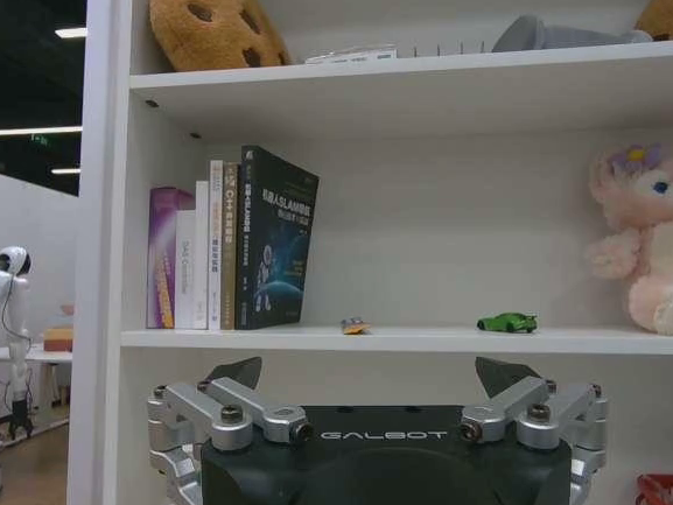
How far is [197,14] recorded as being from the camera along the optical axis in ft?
2.10

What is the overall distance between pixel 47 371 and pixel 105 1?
343.7cm

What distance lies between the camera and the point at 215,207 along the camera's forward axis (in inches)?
25.53

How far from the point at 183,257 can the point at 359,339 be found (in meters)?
0.28

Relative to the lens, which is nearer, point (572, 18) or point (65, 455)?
point (572, 18)

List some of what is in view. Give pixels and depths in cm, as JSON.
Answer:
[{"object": "tiny green toy car", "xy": [507, 322], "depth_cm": 57.3}]

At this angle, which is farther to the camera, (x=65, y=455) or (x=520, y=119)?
(x=65, y=455)

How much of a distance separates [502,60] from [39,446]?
3892 millimetres

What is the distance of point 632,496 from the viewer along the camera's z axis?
701 millimetres

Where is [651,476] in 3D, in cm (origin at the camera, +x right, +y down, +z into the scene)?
(48.8, 34.7, 69.1)

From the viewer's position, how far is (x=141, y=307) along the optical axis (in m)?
0.65

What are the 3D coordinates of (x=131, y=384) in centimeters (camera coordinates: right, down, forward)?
(-27.7, 17.8, 61.9)

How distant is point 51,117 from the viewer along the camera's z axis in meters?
6.18

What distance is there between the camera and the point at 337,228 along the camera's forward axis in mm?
806

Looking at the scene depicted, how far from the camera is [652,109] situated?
2.192 feet

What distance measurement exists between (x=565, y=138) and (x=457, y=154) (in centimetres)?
17.7

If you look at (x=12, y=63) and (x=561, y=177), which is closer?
(x=561, y=177)

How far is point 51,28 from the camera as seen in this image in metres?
4.53
